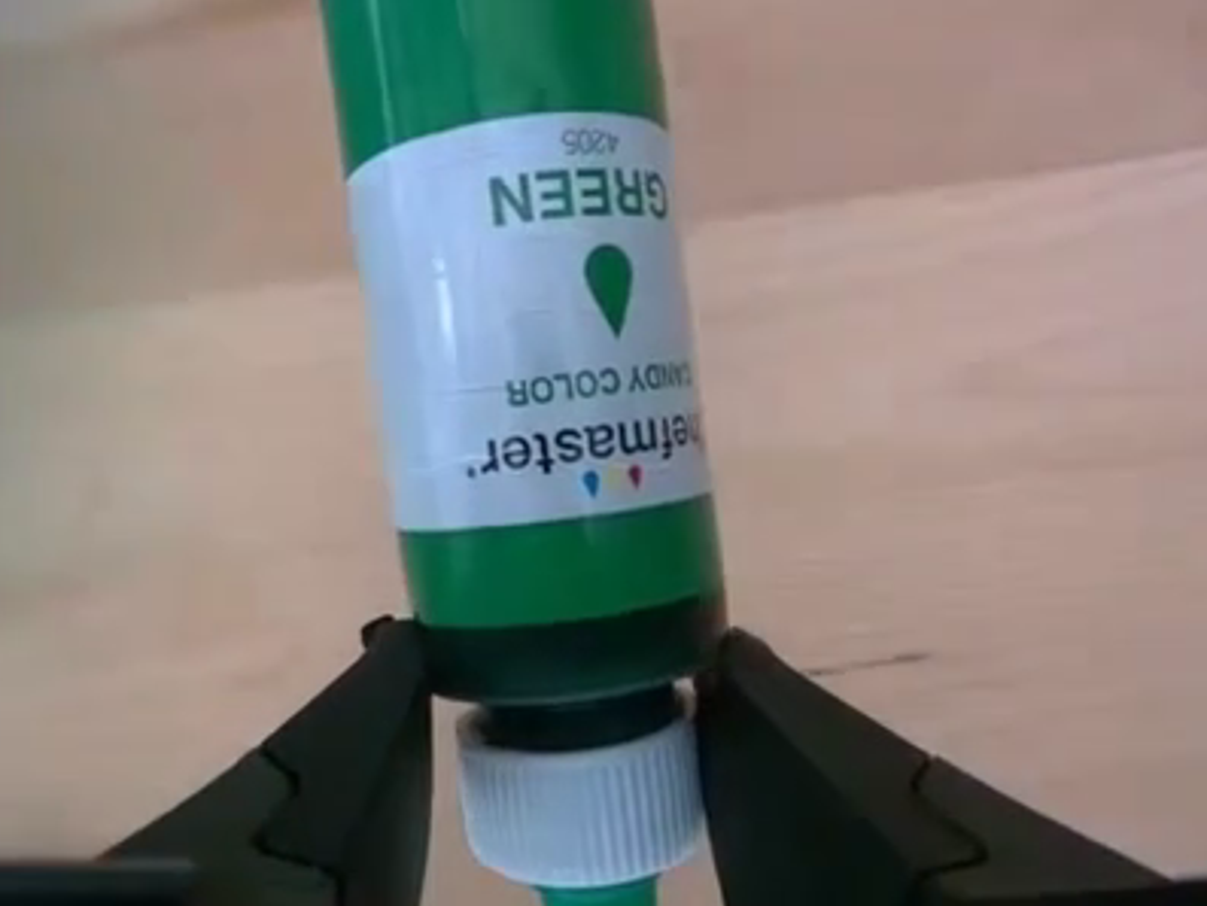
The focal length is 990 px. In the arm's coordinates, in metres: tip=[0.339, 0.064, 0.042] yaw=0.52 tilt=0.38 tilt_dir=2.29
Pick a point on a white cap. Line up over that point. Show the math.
White cap: at (582, 807)
Spot straight below the gripper: (556, 671)
Error right in the image ≈ 0.002 m
Error up in the image ≈ -0.010 m
Image right, in the arm's axes = (cos(yaw), sin(yaw)) = (cos(0.52), sin(0.52)) = (0.868, 0.497)
Image up, in the arm's axes = (-sin(yaw), cos(yaw)) = (-0.497, 0.868)
Move = error right × image right + error up × image up = 0.002 × (0.868, 0.497) + (-0.010) × (-0.497, 0.868) = (0.007, -0.008) m
New position = tip + move = (0.339, 0.064) + (0.007, -0.008) = (0.346, 0.056) m
Distance to move = √(0.007² + (-0.008)²) = 0.011 m
Lined up before moving (within 0.02 m)? 0.011 < 0.02, so yes
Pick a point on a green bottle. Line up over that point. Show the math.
Green bottle: at (530, 278)
Spot straight below the gripper: (556, 671)
Error right in the image ≈ -0.001 m
Error up in the image ≈ 0.038 m
Image right, in the arm's axes = (cos(yaw), sin(yaw)) = (cos(0.52), sin(0.52)) = (0.868, 0.497)
Image up, in the arm's axes = (-sin(yaw), cos(yaw)) = (-0.497, 0.868)
Move = error right × image right + error up × image up = -0.001 × (0.868, 0.497) + 0.038 × (-0.497, 0.868) = (-0.020, 0.032) m
New position = tip + move = (0.339, 0.064) + (-0.020, 0.032) = (0.319, 0.096) m
Distance to move = √((-0.020)² + 0.032²) = 0.038 m
Lined up before moving (within 0.02 m)? 0.038 ≥ 0.02, so no
